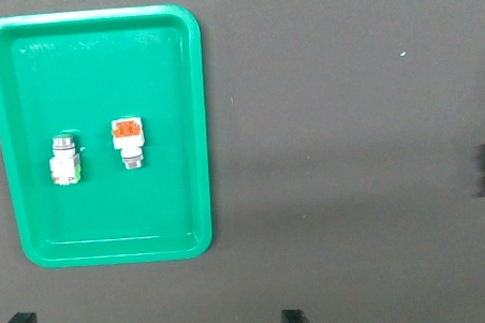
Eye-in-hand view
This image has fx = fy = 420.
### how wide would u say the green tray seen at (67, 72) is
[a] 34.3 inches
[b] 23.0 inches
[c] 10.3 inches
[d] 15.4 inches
c

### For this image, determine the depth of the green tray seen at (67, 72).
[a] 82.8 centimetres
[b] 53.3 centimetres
b

